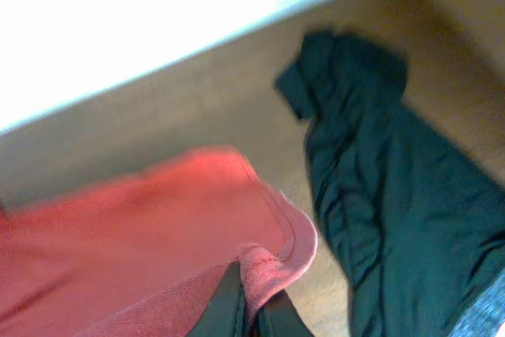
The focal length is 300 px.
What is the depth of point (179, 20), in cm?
52.7
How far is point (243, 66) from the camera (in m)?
0.57
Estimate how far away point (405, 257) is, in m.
0.40
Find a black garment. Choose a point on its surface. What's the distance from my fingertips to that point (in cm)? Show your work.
Where the fingertips would meet: pixel (248, 279), depth ≈ 9.5 cm
Black garment: pixel (425, 226), depth ≈ 42.2 cm
Forward = object depth - fingertip depth = 42.2 - 9.5 = 32.7 cm
Right of the fingertips ≈ 24.7 cm
Down from the fingertips ≈ 4.7 cm
Distance = √(forward² + right² + down²) = √(32.7² + 24.7² + 4.7²) = 41.2 cm
